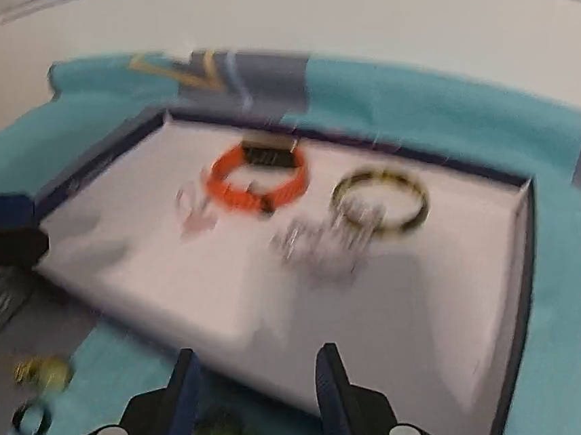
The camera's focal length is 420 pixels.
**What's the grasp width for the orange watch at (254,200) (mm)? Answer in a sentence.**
In reality, the orange watch at (254,200) is 71 mm wide.

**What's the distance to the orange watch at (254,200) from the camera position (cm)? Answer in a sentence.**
The z-distance from the camera to the orange watch at (254,200) is 25.6 cm.

